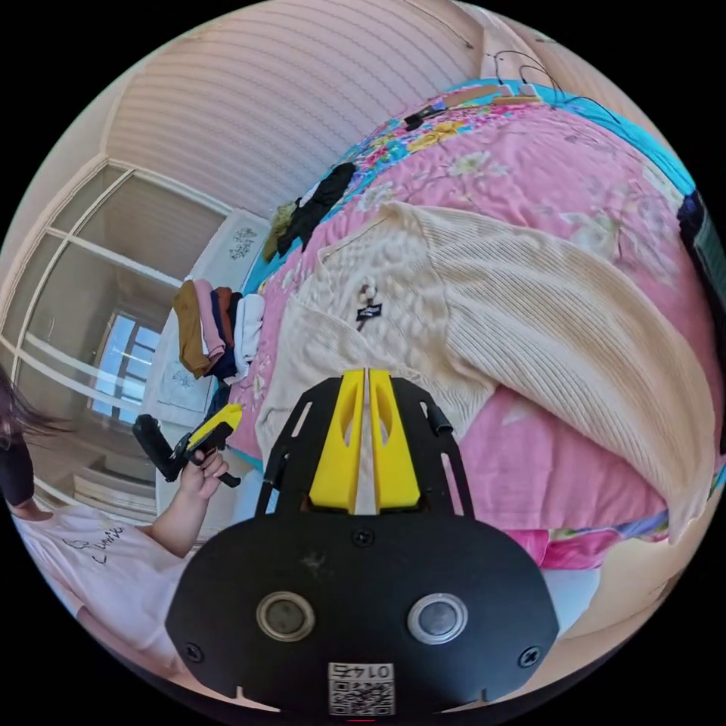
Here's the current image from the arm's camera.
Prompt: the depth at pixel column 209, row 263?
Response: 1328 mm.

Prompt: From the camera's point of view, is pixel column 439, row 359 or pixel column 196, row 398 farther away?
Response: Pixel column 196, row 398.

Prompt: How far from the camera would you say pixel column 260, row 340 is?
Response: 771 mm.

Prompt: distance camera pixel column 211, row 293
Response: 693 mm.

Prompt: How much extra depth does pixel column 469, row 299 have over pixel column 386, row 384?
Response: 103 mm.

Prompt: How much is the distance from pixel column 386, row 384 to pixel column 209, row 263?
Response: 1979 mm.

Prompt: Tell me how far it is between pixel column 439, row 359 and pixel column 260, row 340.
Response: 741 mm.

